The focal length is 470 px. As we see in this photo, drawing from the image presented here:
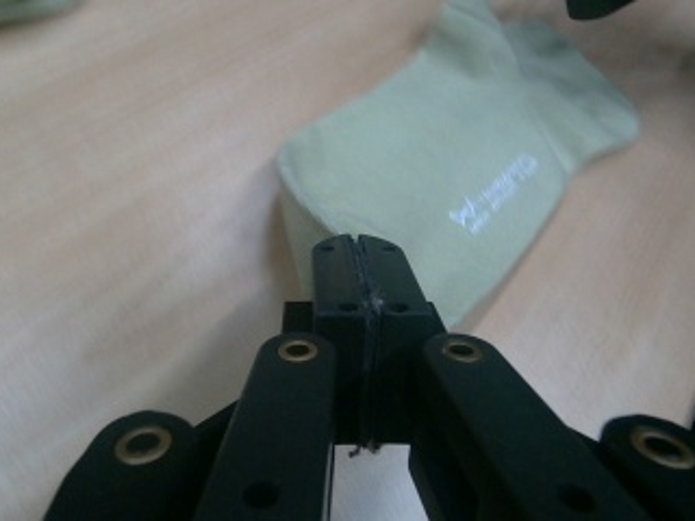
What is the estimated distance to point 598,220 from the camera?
174 millimetres

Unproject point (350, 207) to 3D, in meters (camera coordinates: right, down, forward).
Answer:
(0.001, -0.016, 0.142)

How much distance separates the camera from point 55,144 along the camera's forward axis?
132 millimetres

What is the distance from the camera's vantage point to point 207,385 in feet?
0.36

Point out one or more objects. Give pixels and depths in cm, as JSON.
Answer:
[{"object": "cloth", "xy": [457, 163], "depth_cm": 16.7}]

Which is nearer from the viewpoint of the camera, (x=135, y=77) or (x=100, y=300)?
(x=100, y=300)

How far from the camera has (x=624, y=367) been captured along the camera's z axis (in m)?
0.14

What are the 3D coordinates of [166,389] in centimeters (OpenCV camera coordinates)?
(-4.2, 3.0, 10.7)

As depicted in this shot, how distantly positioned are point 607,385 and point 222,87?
152 mm

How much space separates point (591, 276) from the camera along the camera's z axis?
0.16 meters

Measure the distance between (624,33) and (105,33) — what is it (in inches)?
9.80

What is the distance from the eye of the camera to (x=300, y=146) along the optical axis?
0.15 m

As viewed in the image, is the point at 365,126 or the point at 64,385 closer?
the point at 64,385

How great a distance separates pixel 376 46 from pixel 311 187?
8.7 centimetres

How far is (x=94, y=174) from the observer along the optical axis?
13.0 centimetres

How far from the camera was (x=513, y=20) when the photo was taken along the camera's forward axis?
229 millimetres

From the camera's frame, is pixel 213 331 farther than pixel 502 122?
No

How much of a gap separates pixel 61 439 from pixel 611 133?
215 mm
